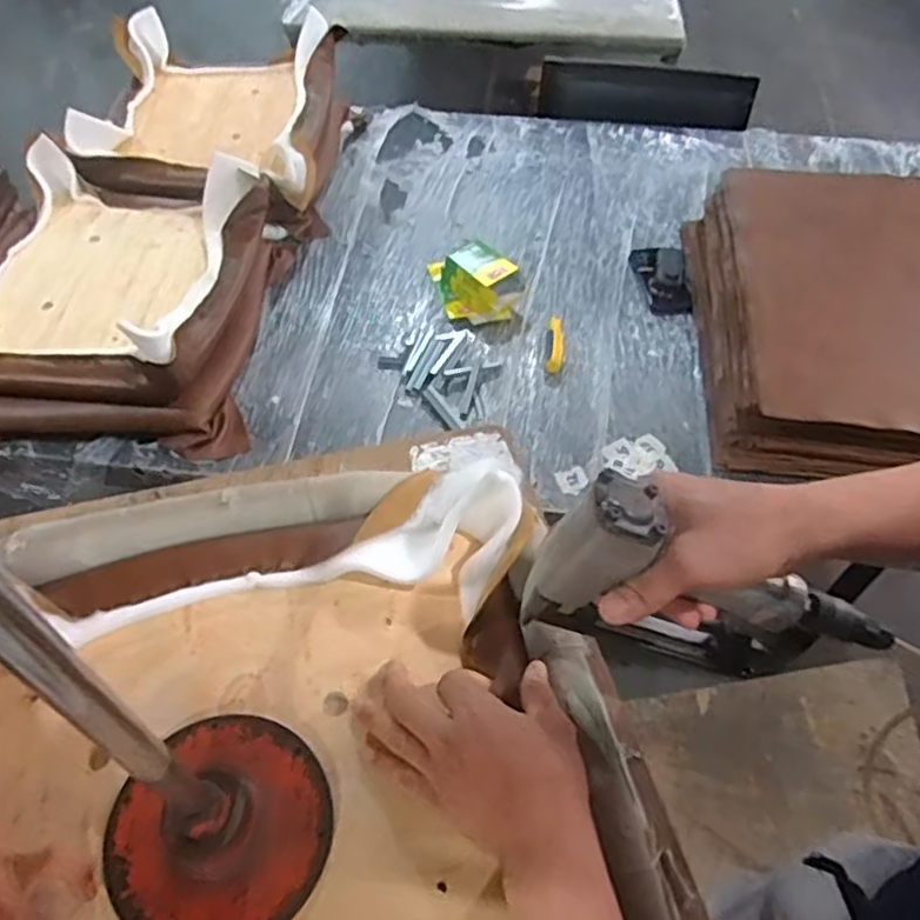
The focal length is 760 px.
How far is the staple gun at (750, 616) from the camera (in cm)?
51.3
